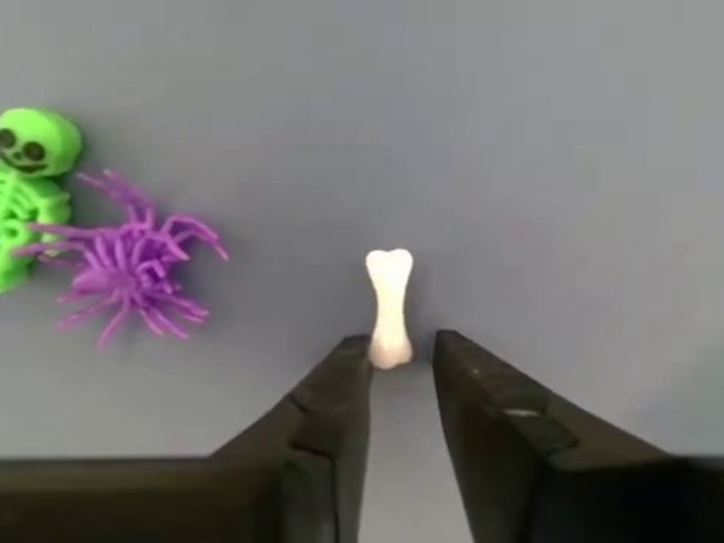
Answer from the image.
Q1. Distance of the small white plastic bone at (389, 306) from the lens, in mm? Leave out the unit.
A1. 101

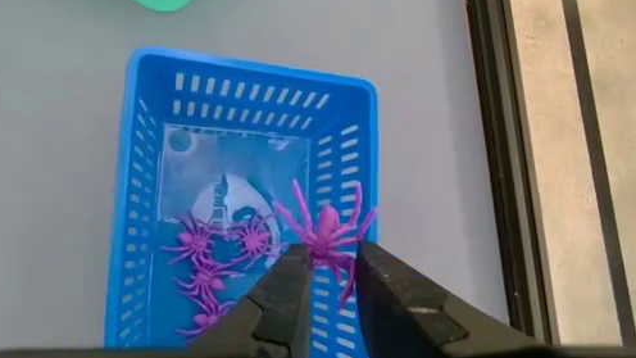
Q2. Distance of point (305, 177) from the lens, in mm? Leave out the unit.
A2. 242

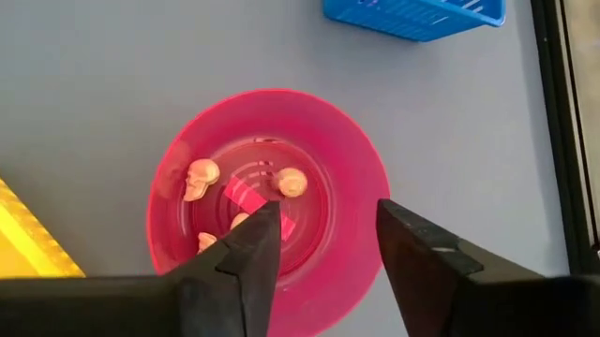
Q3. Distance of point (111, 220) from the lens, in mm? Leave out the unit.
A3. 153

